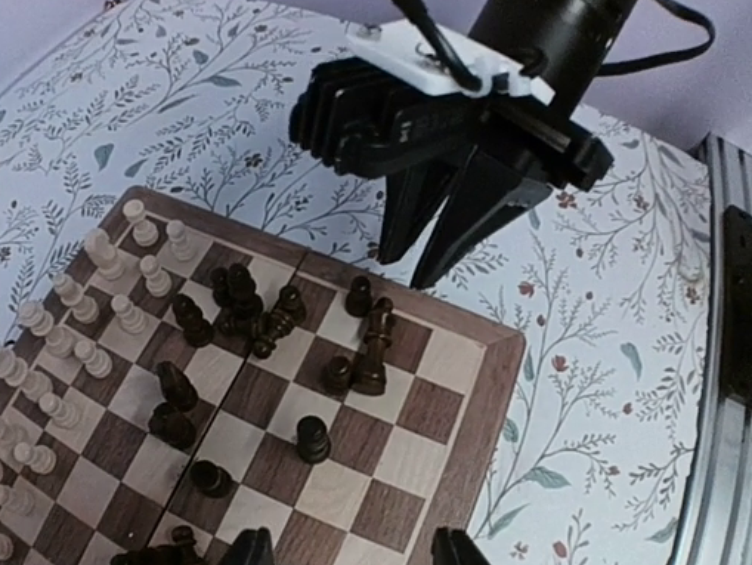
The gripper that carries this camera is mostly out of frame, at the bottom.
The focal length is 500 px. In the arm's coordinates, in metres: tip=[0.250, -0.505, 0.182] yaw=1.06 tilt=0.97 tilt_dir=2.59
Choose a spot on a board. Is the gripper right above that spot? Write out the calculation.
Board: pixel (350, 521)
Going straight down, the gripper lands at: (336, 558)
Error right in the picture ≈ 0.007 m
Error up in the picture ≈ 0.019 m
Picture right, in the arm's axes = (cos(yaw), sin(yaw)) = (cos(1.06), sin(1.06)) = (0.489, 0.872)
Picture up, in the arm's axes = (-sin(yaw), cos(yaw)) = (-0.872, 0.489)
Move = error right × picture right + error up × picture up = 0.007 × (0.489, 0.872) + 0.019 × (-0.872, 0.489) = (-0.013, 0.015) m
Goal = tip + move = (0.250, -0.505) + (-0.013, 0.015) = (0.237, -0.490) m
Length of the move = √((-0.013)² + 0.015²) = 0.01985 m
Lined up (within 0.02 m)? 0.01985 < 0.02, so yes
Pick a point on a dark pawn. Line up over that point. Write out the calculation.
Dark pawn: pixel (213, 481)
Going straight down, the gripper lands at: (336, 558)
Error right in the picture ≈ -0.059 m
Error up in the picture ≈ 0.034 m
Picture right, in the arm's axes = (cos(yaw), sin(yaw)) = (cos(1.06), sin(1.06)) = (0.489, 0.872)
Picture up, in the arm's axes = (-sin(yaw), cos(yaw)) = (-0.872, 0.489)
Move = error right × picture right + error up × picture up = -0.059 × (0.489, 0.872) + 0.034 × (-0.872, 0.489) = (-0.058, -0.035) m
Goal = tip + move = (0.250, -0.505) + (-0.058, -0.035) = (0.192, -0.540) m
Length of the move = √((-0.058)² + (-0.035)²) = 0.068 m
Lined up already (within 0.02 m)? 0.068 ≥ 0.02, so no
